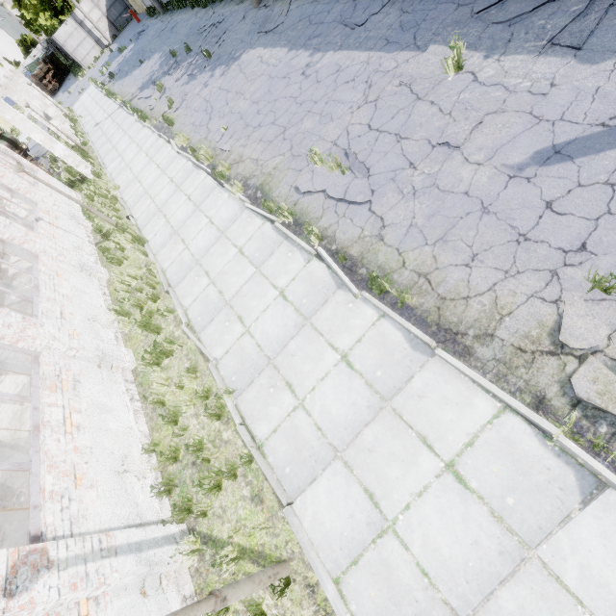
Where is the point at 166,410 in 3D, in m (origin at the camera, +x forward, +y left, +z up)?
(6.42, 2.94, -2.14)

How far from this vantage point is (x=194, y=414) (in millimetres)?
5996

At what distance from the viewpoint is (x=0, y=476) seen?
629 cm

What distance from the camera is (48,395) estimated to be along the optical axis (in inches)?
212

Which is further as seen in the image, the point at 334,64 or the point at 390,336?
the point at 334,64

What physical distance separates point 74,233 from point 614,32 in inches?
609

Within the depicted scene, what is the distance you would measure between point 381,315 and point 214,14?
2246 cm

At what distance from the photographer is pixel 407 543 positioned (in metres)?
3.56

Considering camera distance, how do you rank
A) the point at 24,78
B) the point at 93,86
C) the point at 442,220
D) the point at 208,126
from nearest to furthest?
the point at 442,220
the point at 208,126
the point at 24,78
the point at 93,86

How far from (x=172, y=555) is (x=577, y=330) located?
20.0ft

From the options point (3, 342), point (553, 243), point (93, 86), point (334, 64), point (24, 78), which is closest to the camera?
point (553, 243)

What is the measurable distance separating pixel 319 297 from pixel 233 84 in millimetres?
11088

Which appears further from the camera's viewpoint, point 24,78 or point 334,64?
point 24,78

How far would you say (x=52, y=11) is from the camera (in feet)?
110

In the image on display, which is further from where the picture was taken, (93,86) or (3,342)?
(93,86)

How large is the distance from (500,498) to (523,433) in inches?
28.9

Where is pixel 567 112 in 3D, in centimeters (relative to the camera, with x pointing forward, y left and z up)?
(474, -399, 302)

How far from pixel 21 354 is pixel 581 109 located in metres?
10.6

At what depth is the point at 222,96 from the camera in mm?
12023

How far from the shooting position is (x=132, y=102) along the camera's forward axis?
19016mm

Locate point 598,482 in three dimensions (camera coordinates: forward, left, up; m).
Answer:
(3.02, -2.85, -1.71)

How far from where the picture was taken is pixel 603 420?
318cm

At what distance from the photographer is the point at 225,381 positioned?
19.5 ft
